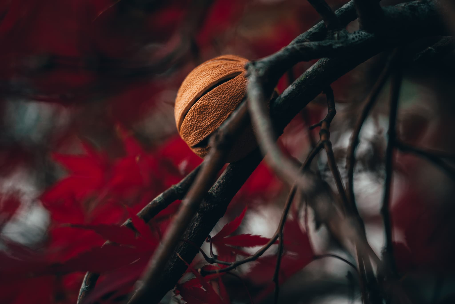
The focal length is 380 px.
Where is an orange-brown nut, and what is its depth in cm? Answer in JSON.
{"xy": [212, 104], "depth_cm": 15.9}
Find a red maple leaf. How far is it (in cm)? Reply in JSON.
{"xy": [235, 240], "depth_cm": 17.3}
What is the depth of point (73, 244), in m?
0.20
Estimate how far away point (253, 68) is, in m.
0.10
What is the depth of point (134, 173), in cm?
24.4
